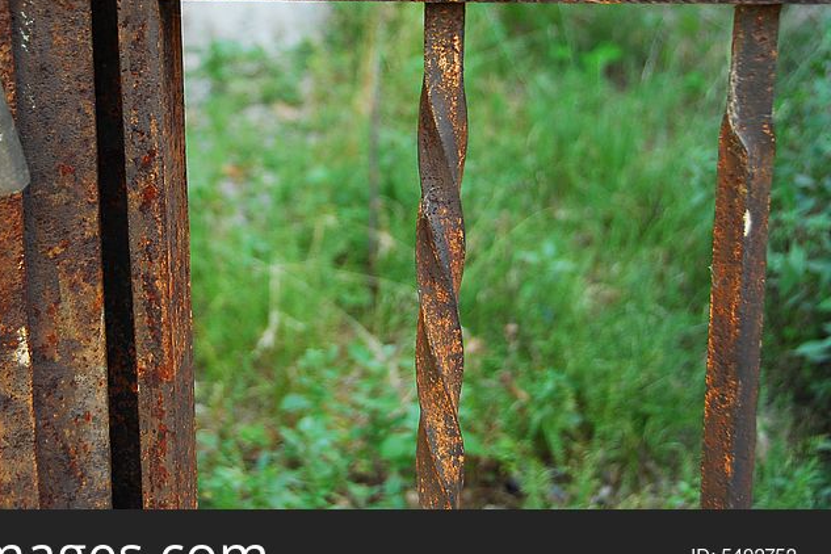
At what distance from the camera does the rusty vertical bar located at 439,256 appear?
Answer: 36.2in
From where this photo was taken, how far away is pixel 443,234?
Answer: 36.2in
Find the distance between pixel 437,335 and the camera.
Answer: 36.6in
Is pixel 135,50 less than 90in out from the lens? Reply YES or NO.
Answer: YES
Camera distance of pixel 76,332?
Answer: 37.3in
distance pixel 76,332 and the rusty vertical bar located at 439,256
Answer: 7.3in
